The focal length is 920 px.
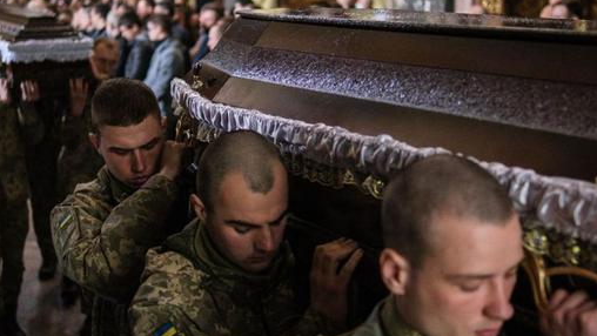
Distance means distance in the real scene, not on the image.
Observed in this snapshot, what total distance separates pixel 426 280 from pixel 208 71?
5.39ft

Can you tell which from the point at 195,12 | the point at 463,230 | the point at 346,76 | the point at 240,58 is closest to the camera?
the point at 463,230

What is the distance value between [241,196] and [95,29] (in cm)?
844

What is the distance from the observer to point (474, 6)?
7405 millimetres

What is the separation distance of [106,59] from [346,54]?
141 inches

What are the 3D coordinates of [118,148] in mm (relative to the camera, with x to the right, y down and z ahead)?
(-462, -50, 2350)

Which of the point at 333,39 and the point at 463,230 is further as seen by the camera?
the point at 333,39

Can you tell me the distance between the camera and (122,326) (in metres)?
2.43

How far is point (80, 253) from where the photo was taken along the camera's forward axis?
7.39 feet

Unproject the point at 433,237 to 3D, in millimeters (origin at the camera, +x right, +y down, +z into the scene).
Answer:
(181, 94, 1243)

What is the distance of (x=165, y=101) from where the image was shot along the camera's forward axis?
646 cm

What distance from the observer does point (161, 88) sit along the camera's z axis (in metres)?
6.57

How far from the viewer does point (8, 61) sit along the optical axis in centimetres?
499

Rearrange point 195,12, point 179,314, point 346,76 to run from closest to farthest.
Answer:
point 179,314 → point 346,76 → point 195,12

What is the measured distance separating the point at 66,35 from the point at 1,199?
1165 millimetres

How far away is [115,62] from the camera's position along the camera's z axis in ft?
18.8

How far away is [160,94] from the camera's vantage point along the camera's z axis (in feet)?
21.5

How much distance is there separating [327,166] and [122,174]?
69 cm

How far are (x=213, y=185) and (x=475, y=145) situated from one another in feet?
1.64

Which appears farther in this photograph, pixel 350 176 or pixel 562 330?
pixel 350 176

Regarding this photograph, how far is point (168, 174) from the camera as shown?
2312 millimetres

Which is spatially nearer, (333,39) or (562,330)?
(562,330)

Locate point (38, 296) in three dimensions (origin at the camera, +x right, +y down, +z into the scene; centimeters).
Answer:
(-155, 76, 548)
